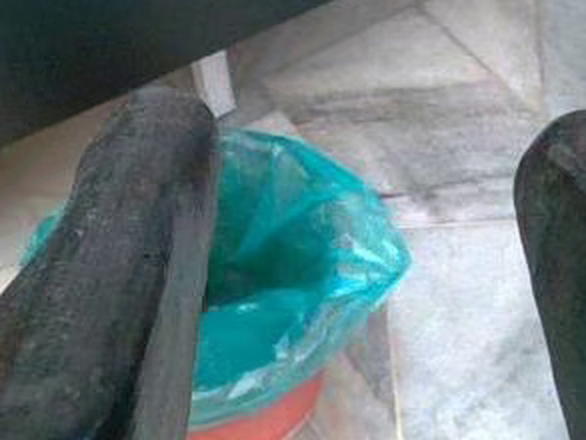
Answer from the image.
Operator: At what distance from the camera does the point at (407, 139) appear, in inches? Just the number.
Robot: 40.6
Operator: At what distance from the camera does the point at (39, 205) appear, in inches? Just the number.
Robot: 39.0
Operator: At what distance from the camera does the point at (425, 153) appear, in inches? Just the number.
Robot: 40.0
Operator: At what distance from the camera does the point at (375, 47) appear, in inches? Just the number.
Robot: 44.2
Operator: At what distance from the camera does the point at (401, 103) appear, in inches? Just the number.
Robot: 41.9
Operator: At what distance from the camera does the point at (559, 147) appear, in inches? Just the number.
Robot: 3.7
